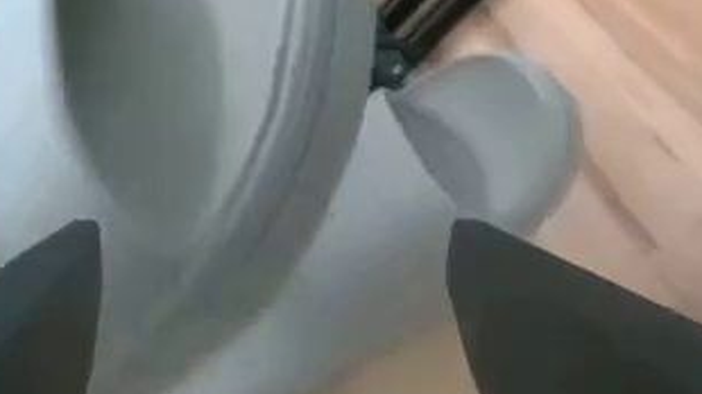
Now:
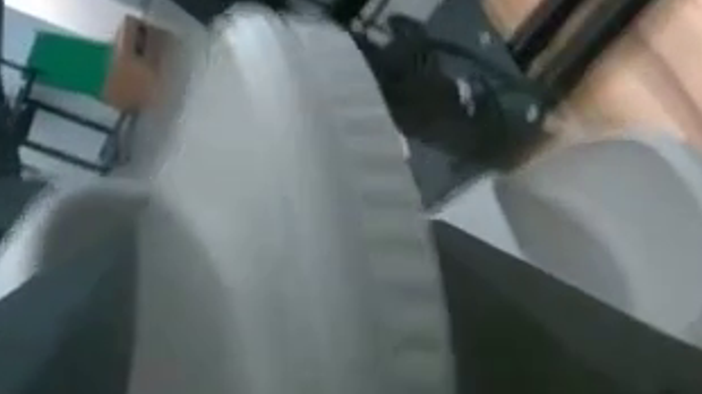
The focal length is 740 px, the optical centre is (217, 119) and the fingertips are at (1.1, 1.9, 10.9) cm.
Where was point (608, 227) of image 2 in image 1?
[472, 128]
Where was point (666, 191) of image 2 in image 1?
[518, 95]
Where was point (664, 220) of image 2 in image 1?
[515, 117]
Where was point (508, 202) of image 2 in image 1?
[398, 111]
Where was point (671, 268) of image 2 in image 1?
[517, 153]
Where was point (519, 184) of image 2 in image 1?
[403, 99]
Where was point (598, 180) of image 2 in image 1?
[468, 89]
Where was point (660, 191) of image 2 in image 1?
[513, 95]
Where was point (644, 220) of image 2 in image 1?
[500, 119]
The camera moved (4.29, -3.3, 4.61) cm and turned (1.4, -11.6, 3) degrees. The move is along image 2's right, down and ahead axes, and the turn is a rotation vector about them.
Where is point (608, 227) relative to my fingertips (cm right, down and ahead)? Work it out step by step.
Match in image 1: (472, 128)
Lens distortion: small
With the camera's turn undone = (472, 128) rotated by (-1.4, 11.6, -3) degrees = (656, 129)
Disparity in y = 129 - 227 = -98 px
Pixels from centre = 129 - 119 = 10 px
Depth = (focal length * move down - pixels from centre * move ahead) / disparity = (740 * (-3.3) - 10 * 4.61) / (-98) = (-2442 - 46.1) / (-98) = -2488.1 / (-98) = 25.4 cm
Right of the camera = (x - centre x) * depth / focal length = (608 - 217) * 25.4 / 740 = 13.4 cm
Down from the camera = (y - centre y) * depth / focal length = (227 - 119) * 25.4 / 740 = 3.7 cm
From the fingertips = (right, down, depth) - fingertips = (13.4, 3.7, 25.4) - (1.1, 1.9, 10.9) = (12.3, 1.8, 14.5) cm
Would closing now pinch that exact spot? no
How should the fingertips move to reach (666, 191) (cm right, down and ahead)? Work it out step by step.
Match in image 1: (518, 95)
Lens distortion: small
With the camera's turn undone = (518, 95) rotated by (-1.4, 11.6, -3) degrees = (709, 90)
Disparity in y = 90 - 191 = -101 px
Pixels from centre = 90 - 119 = -29 px
Depth = (focal length * move down - pixels from centre * move ahead) / disparity = (740 * (-3.3) - (-29) * 4.61) / (-101) = (-2442 - (-133.69)) / (-101) = -2308.31 / (-101) = 22.9 cm
Right of the camera = (x - centre x) * depth / focal length = (666 - 217) * 22.9 / 740 = 13.9 cm
Down from the camera = (y - centre y) * depth / focal length = (191 - 119) * 22.9 / 740 = 2.2 cm
From the fingertips = (right, down, depth) - fingertips = (13.9, 2.2, 22.9) - (1.1, 1.9, 10.9) = (12.8, 0.3, 12.0) cm
Would closing now pinch that exact spot? no
